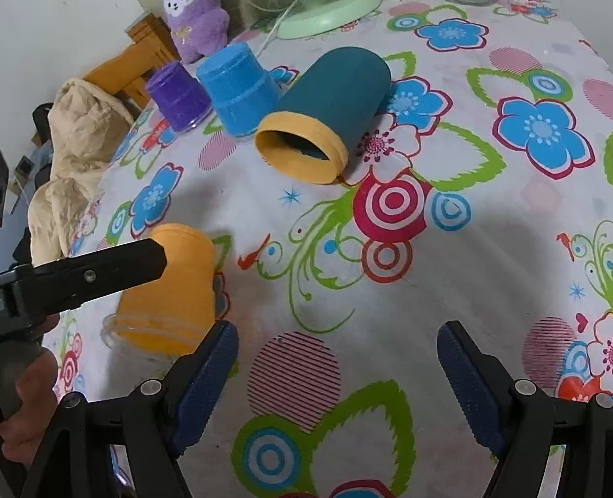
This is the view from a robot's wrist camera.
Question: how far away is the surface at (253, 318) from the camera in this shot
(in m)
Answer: The surface at (253, 318) sits about 0.19 m away.

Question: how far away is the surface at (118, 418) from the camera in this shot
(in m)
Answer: The surface at (118, 418) sits about 0.06 m away.

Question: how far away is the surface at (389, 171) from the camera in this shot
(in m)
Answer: The surface at (389, 171) sits about 0.19 m away.

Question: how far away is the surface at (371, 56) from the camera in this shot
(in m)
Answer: The surface at (371, 56) sits about 0.19 m away.

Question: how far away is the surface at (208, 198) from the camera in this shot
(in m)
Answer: The surface at (208, 198) sits about 0.26 m away.

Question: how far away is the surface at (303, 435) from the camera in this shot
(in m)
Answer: The surface at (303, 435) sits about 0.14 m away.

